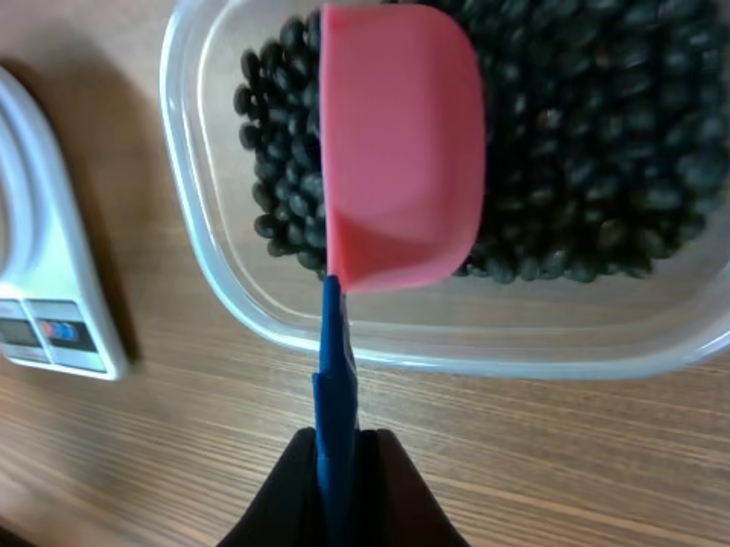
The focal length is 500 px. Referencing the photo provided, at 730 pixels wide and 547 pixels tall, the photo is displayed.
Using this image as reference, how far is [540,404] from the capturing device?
20.4 centimetres

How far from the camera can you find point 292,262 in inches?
6.91

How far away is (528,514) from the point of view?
0.731 feet

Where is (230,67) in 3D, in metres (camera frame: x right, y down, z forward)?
(-0.043, -0.066, 0.155)

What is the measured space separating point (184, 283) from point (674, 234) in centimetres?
24.3

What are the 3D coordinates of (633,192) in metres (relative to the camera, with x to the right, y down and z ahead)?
(0.068, -0.021, 0.127)

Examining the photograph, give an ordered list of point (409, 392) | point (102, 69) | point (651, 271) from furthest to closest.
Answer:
1. point (102, 69)
2. point (409, 392)
3. point (651, 271)

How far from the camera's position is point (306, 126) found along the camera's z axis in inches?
6.05

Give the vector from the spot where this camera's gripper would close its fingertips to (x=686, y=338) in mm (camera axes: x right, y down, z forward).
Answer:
(71, -21, 10)

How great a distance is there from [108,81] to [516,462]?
11.17 inches

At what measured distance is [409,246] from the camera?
0.131 m

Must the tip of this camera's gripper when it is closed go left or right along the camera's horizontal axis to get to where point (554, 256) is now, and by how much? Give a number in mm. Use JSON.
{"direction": "right", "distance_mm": 56}

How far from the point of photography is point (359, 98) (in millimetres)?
126

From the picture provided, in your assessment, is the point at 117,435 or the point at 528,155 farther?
the point at 117,435

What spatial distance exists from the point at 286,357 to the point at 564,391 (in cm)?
13.8

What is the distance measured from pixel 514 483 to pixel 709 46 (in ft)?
0.595

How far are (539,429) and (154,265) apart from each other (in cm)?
22.8

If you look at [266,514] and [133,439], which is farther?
[133,439]

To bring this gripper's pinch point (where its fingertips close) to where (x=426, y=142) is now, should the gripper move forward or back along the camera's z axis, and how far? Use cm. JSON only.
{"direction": "forward", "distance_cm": 3.3}

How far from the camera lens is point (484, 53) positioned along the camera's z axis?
0.440 ft

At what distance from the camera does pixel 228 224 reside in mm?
165

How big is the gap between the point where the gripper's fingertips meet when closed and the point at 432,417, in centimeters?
14.4

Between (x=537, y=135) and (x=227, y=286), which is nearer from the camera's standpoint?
(x=537, y=135)

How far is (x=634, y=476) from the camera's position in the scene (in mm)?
194

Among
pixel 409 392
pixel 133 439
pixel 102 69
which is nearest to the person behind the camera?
pixel 409 392

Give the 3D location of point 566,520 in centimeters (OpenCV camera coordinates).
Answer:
(8.7, 10.7, 21.5)

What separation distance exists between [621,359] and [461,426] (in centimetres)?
12.5
